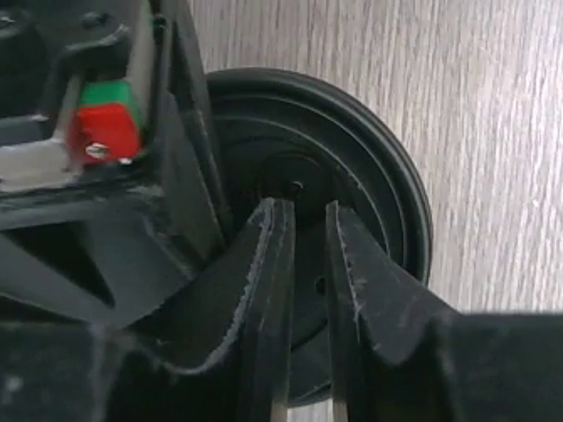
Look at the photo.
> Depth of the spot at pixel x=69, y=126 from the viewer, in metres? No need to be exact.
I'd say 0.07 m.
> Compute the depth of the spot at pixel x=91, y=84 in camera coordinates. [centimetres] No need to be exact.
Maybe 8 cm.
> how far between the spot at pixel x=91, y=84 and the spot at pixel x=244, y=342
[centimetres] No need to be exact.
Close to 4 cm.
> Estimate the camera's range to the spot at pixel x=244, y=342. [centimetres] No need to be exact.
Its depth is about 8 cm.
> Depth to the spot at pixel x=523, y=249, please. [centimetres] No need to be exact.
Looks like 25 cm.
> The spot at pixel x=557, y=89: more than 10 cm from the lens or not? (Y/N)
Y.
